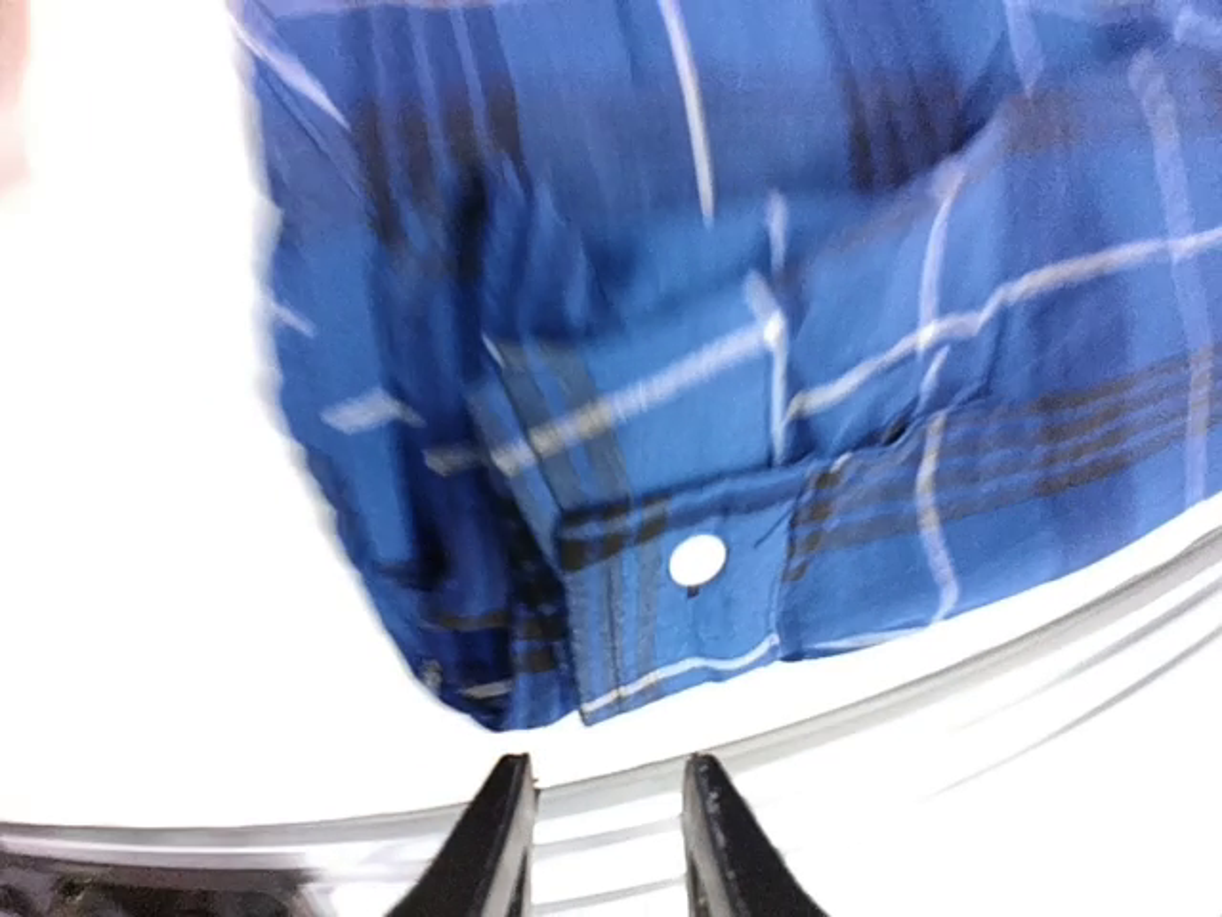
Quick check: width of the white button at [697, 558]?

about 1.3 cm

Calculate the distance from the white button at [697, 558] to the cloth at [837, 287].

about 6.4 cm

